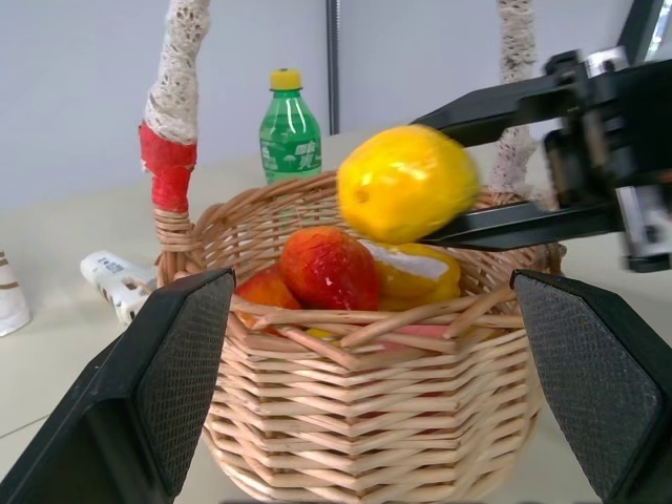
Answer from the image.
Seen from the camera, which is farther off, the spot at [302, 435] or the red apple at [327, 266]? It would be the red apple at [327, 266].
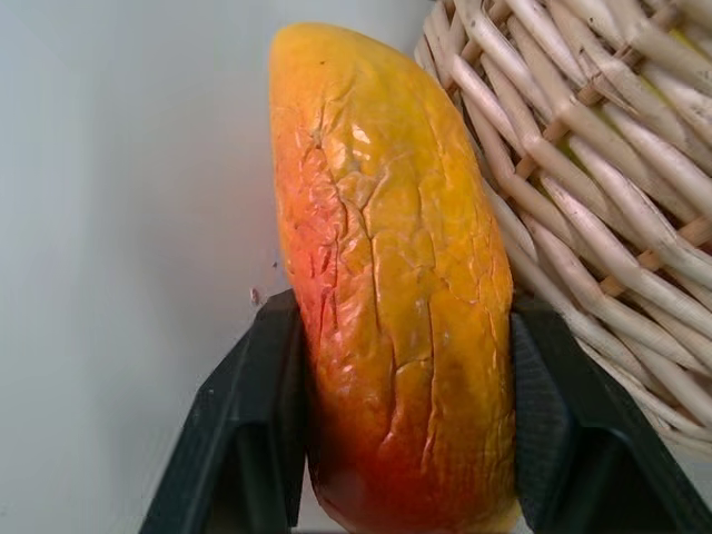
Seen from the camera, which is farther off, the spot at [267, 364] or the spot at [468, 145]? It would be the spot at [468, 145].
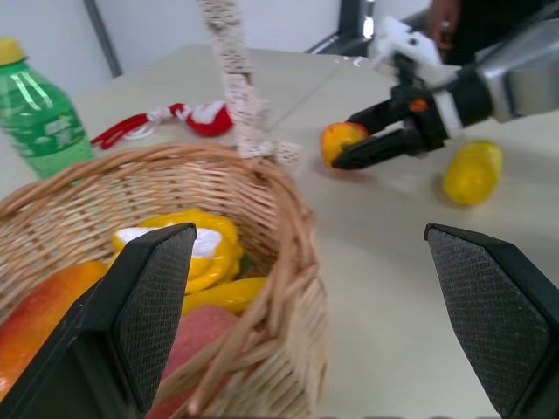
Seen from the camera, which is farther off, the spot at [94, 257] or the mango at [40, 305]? It would be the spot at [94, 257].
